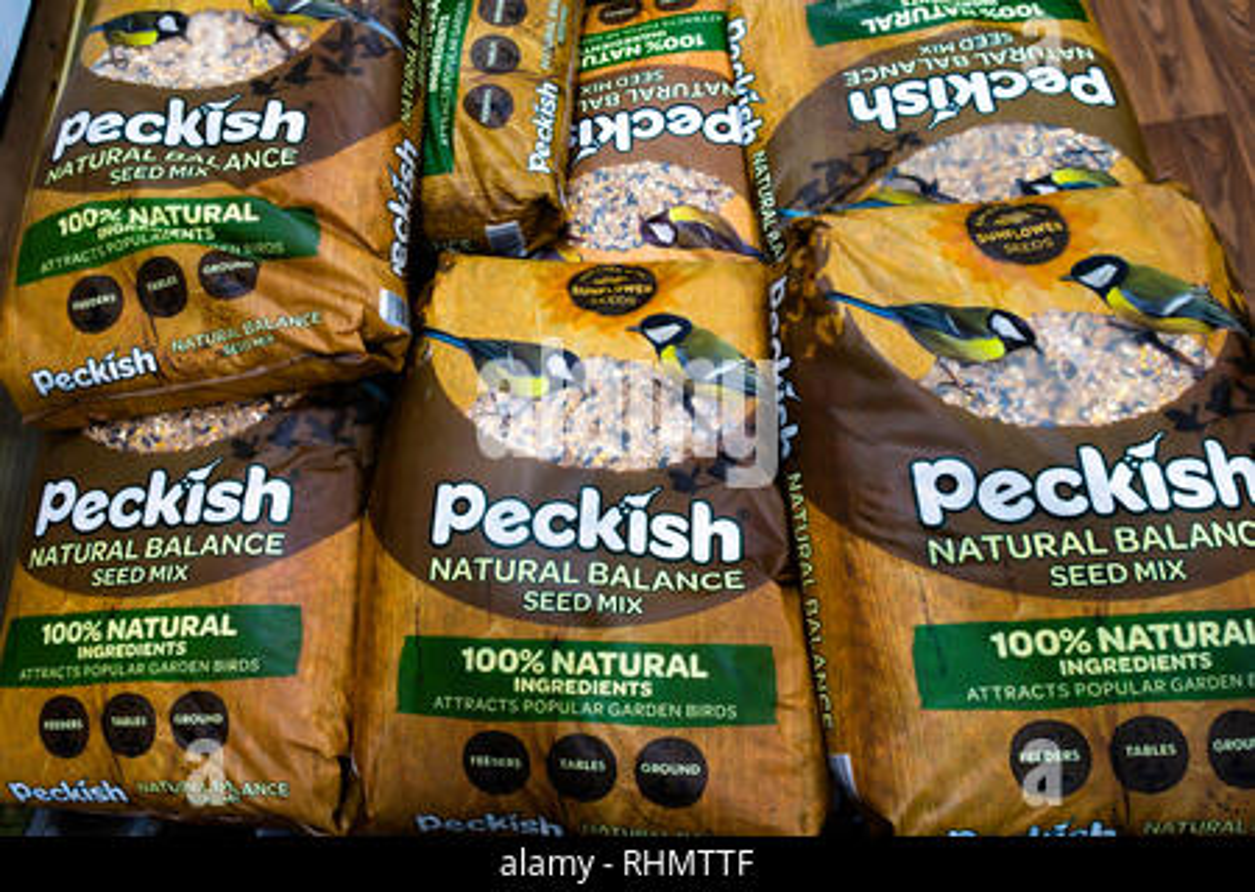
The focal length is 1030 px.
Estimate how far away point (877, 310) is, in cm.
92.5
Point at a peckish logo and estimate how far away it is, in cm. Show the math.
Pixel: (587, 525)
Edge pixels: (433, 511), (743, 539)
Size in the image = √((743 - 433)² + (539 - 511)²) = 311 px
Actual size ≈ 27.3 cm
Depth = focal length × actual size / size in the image = 1030 × 27.3 / 311 = 90.4 cm
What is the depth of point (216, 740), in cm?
89.9
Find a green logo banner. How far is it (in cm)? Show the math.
Pixel: (587, 681)
Edge pixels: (400, 675), (773, 687)
Size in the image = √((773 - 400)² + (687 - 675)²) = 373 px
Actual size ≈ 31.6 cm
Depth = focal length × actual size / size in the image = 1030 × 31.6 / 373 = 87.3 cm
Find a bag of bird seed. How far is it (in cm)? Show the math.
Pixel: (584, 567)
Edge pixels: (584, 829), (589, 266)
Size in the image = √((589 - 584)² + (829 - 266)²) = 563 px
Actual size ≈ 49.2 cm
Depth = focal length × actual size / size in the image = 1030 × 49.2 / 563 = 90.0 cm
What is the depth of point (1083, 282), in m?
0.903
